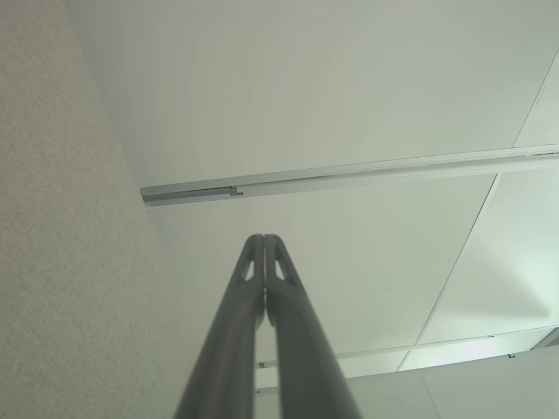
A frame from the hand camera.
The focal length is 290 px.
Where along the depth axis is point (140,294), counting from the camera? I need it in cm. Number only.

35.0

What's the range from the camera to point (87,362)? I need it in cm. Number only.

23.4

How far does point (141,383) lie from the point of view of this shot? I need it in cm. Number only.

33.1

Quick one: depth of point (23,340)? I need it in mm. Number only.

173

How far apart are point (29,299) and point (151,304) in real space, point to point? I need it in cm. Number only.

21.6

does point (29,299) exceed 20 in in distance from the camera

No

